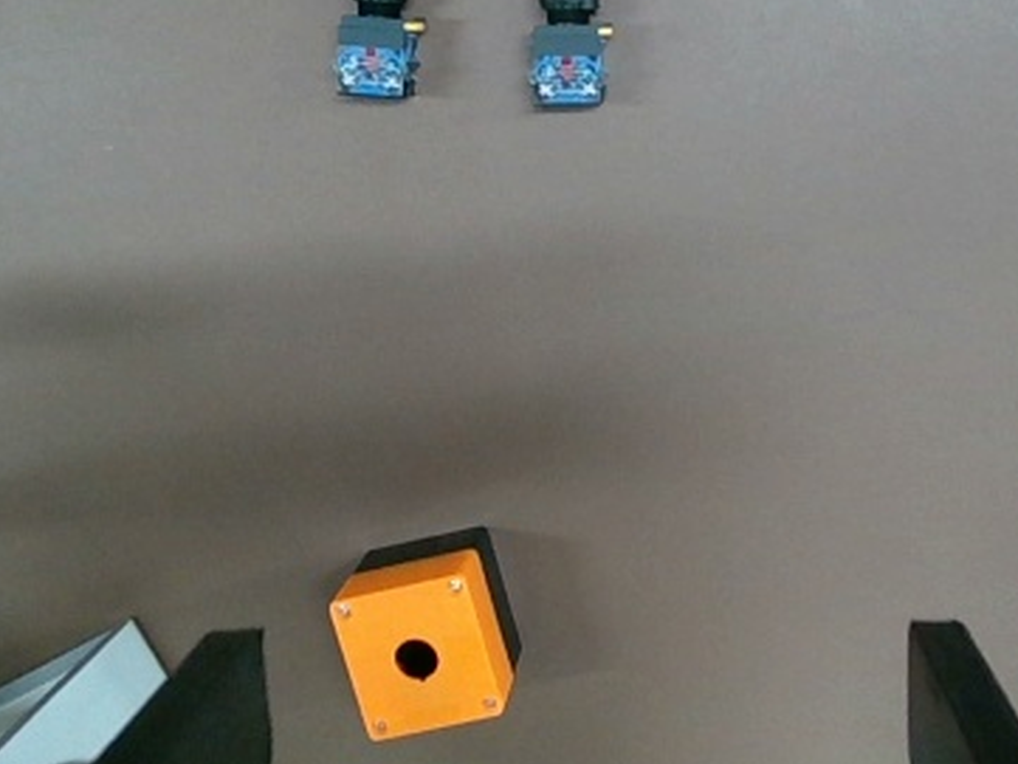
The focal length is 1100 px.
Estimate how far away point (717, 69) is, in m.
0.561
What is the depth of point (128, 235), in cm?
58.3
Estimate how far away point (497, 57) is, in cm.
56.4
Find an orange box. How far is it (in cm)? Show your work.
Position in the image: (424, 630)
Endpoints: (402, 546), (450, 726)
Apparent size = √((450 - 402)² + (726 - 546)²) = 186 px
Physical size ≈ 9.6 cm
Distance from the camera = focal length · physical size / apparent size = 1100 · 9.6 / 186 = 56.8 cm
